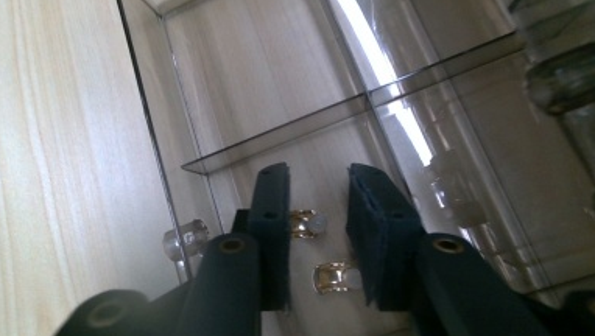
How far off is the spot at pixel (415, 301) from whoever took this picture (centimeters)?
7.0cm.
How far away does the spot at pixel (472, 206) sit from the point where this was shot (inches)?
4.3in.
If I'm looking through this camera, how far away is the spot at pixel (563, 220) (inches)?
4.1in.
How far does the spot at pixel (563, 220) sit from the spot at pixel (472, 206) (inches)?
1.0in.
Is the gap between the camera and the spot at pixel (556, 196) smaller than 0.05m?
Nope.
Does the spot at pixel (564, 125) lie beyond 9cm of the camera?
Nope.
